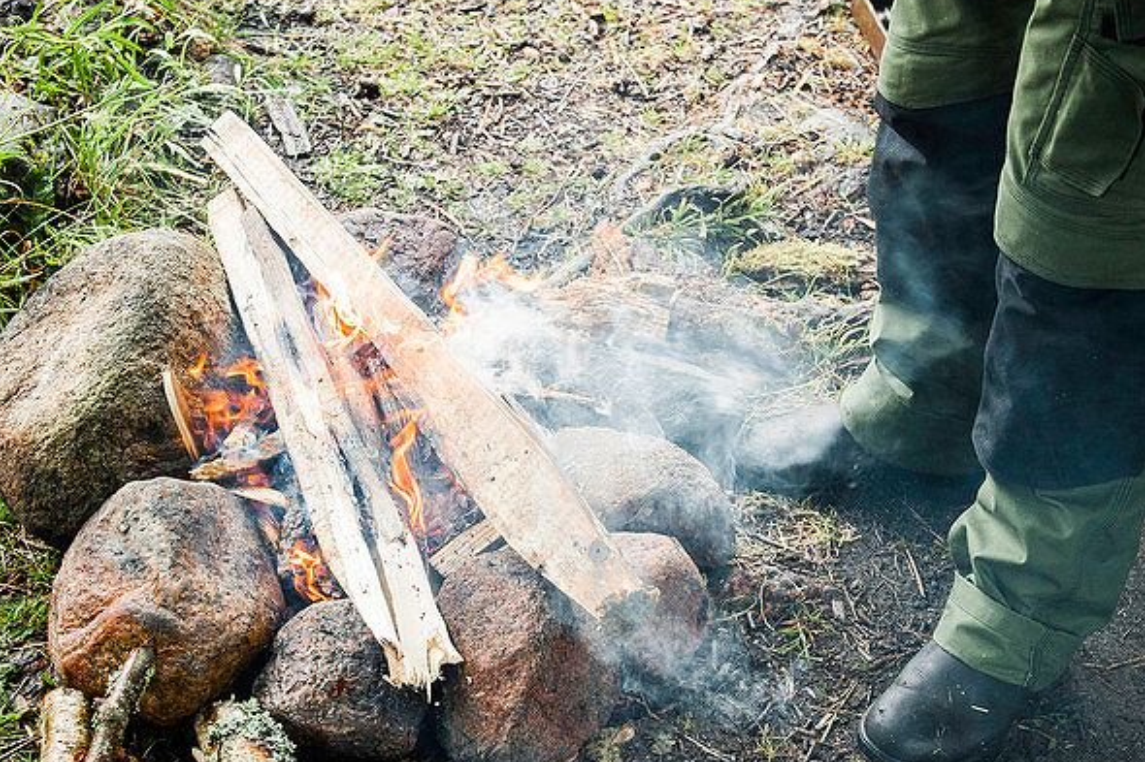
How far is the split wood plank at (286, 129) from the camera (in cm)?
432.6
